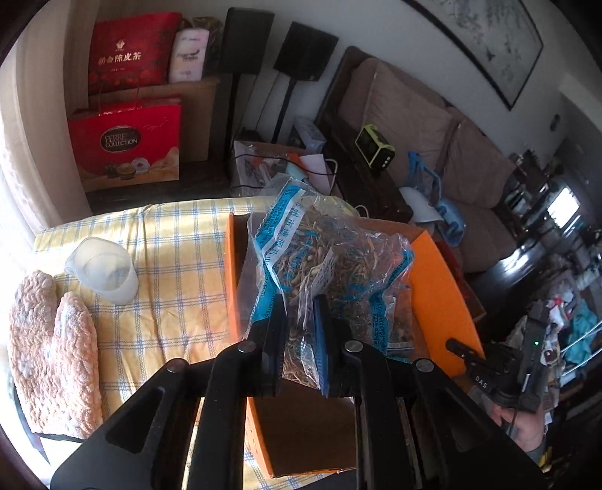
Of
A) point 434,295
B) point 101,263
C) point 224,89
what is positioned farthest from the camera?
point 224,89

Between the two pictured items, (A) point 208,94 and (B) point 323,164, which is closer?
(A) point 208,94

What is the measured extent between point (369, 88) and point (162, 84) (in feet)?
2.49

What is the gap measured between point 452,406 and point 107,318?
1.009 ft

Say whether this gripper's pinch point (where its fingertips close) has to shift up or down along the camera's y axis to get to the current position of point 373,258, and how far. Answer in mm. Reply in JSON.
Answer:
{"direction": "up", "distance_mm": 25}

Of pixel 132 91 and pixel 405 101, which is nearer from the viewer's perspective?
pixel 132 91

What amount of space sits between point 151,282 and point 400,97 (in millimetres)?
1048

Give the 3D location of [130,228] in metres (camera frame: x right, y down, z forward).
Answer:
(-0.239, -0.021, 0.267)

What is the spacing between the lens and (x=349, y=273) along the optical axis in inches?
5.13

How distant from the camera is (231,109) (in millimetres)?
717

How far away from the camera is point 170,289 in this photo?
0.25m

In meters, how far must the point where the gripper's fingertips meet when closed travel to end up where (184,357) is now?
0.17

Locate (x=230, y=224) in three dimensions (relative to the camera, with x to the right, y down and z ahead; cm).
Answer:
(-6.4, -1.8, 21.2)

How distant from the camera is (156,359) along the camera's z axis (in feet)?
0.63

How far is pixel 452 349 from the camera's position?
250 mm

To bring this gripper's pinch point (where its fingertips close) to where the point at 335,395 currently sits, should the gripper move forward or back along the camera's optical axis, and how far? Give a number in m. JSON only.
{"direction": "back", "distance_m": 0.065}

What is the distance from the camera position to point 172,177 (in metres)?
0.57

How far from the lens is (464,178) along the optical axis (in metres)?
1.18

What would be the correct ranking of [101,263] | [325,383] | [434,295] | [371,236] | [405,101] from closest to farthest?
1. [325,383]
2. [371,236]
3. [101,263]
4. [434,295]
5. [405,101]

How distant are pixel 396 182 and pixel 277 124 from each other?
56.9 cm

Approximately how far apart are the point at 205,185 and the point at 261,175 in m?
0.17

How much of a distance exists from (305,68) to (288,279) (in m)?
0.83

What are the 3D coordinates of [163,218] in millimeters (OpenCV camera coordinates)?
(-198, -36, 297)

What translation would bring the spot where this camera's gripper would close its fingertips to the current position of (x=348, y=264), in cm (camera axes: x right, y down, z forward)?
(2.9, -2.3, 0.1)

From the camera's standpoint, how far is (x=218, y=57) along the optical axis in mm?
500

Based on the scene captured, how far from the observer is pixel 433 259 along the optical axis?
0.31m

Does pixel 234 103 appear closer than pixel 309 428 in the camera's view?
No
